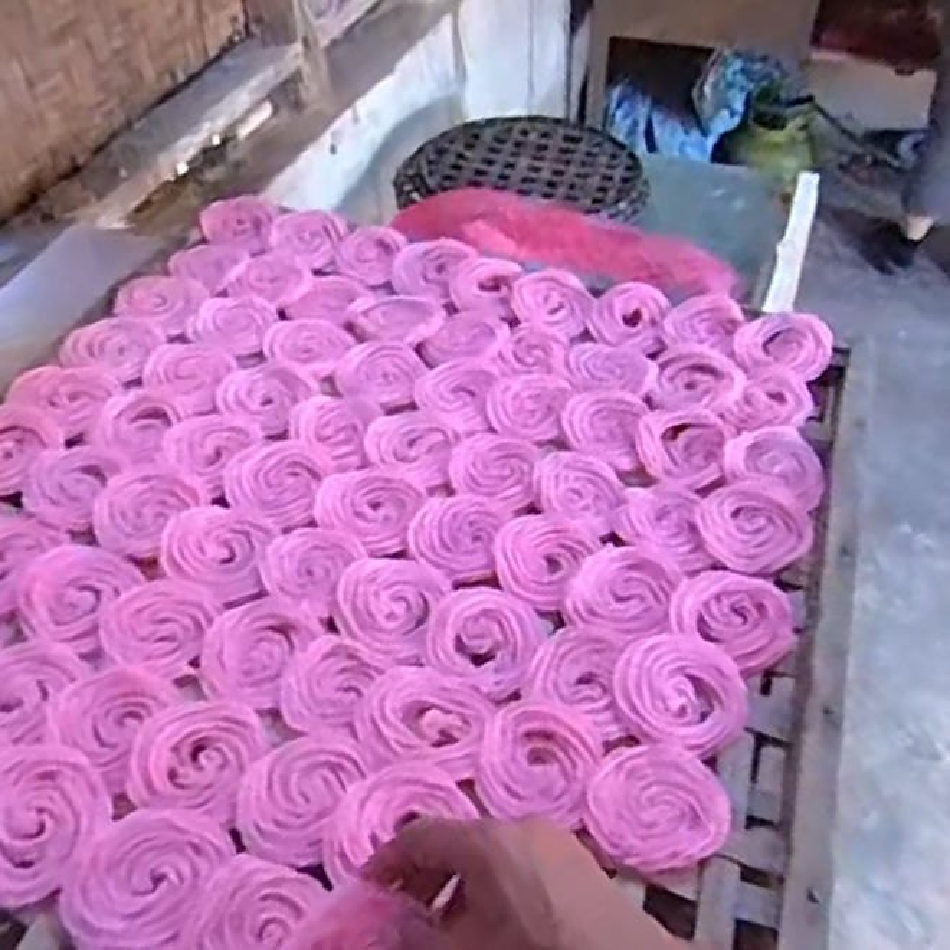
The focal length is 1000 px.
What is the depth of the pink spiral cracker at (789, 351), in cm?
78.7
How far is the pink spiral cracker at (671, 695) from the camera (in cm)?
57.7
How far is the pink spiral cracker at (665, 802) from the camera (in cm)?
51.7
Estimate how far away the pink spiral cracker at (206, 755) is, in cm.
53.1
